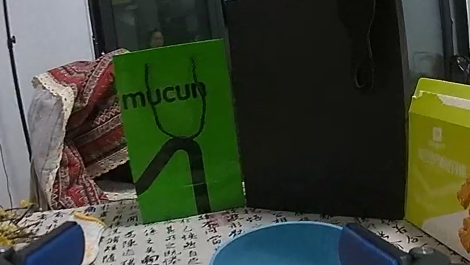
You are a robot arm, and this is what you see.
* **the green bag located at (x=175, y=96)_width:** 17.0 centimeters.
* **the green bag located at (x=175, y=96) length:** 27.4 centimeters.
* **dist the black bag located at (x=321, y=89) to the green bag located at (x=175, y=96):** 21.8 centimeters.
